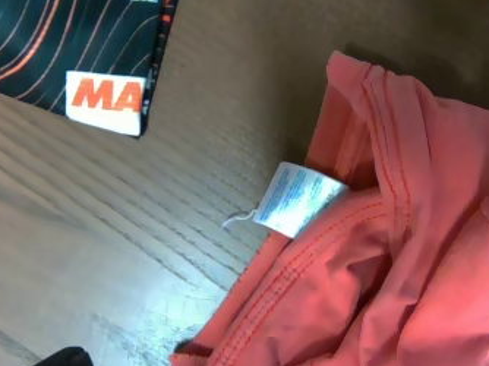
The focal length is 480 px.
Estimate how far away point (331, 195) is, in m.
0.212
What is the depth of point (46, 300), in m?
0.222
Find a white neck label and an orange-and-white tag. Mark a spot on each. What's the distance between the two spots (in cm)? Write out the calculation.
White neck label: at (299, 201), depth: about 21.2 cm
Orange-and-white tag: at (109, 97), depth: about 20.2 cm
Offset across the image: about 9.2 cm
Depth offset = 21.2 - 20.2 = 1.0 cm
Total distance = sqrt(offset across the image^2 + depth offset^2) = sqrt(9.2^2 + 1.0^2) = 9.3 cm
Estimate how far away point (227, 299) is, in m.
0.222
